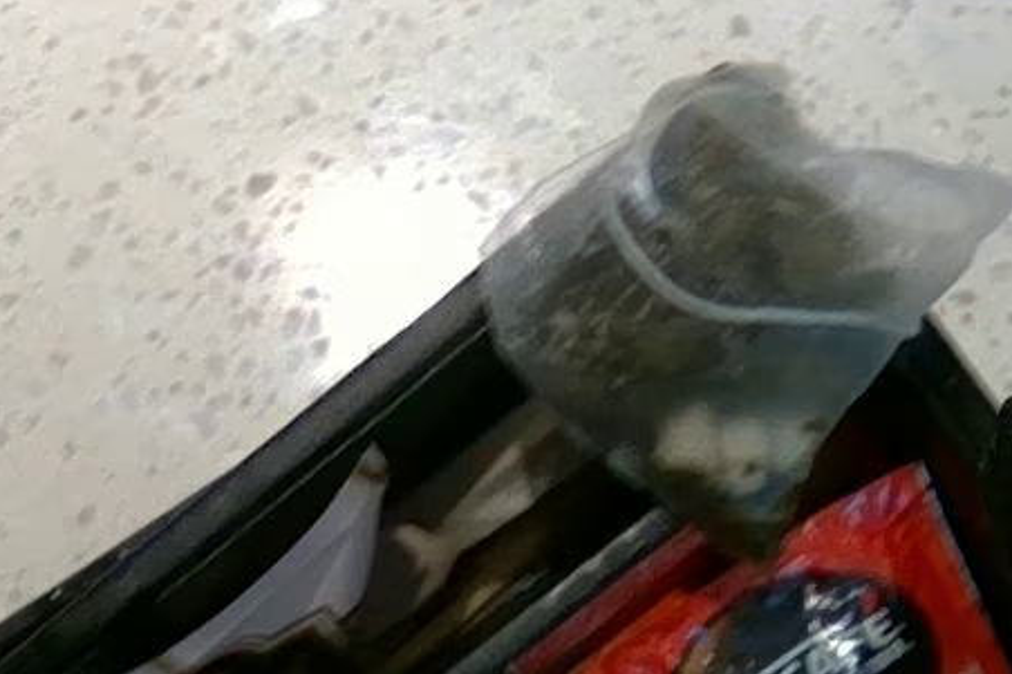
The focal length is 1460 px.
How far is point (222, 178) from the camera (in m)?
0.29
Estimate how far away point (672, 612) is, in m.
0.21
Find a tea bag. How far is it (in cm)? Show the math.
Location: (742, 281)
Opposite edges: (591, 447), (816, 133)
Span in the image = √((816 - 591)² + (447 - 133)²) = 386 px
True span ≈ 4.3 cm
Depth = focal length × true span / span in the image = 1460 × 4.3 / 386 = 16.3 cm
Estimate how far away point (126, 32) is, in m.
0.29
